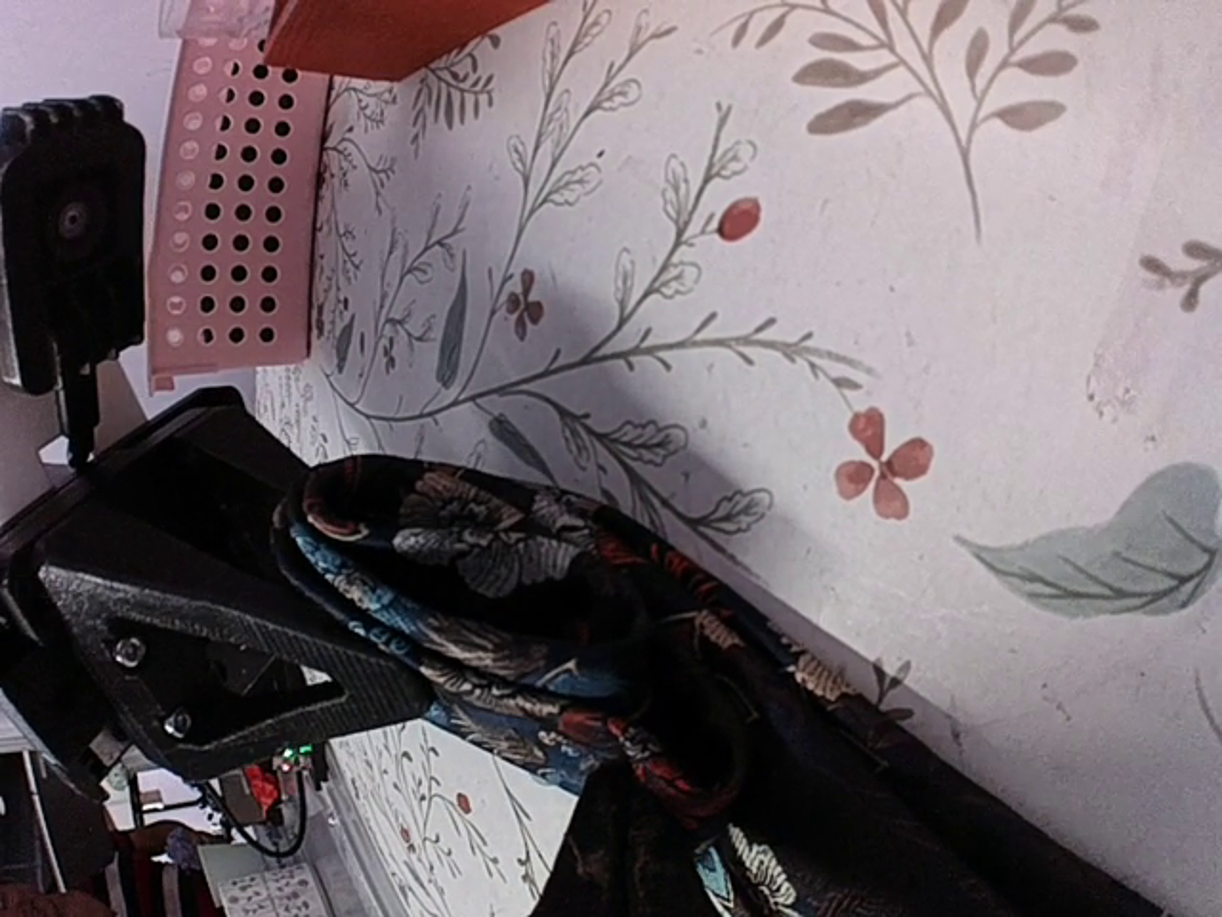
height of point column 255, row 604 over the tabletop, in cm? 6 centimetres
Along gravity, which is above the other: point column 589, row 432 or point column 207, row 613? point column 207, row 613
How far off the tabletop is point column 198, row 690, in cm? 7 centimetres
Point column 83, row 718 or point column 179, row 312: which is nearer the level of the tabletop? point column 179, row 312
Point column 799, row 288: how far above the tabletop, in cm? 0 centimetres
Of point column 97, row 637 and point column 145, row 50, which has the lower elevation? point column 97, row 637
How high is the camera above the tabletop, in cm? 7 centimetres
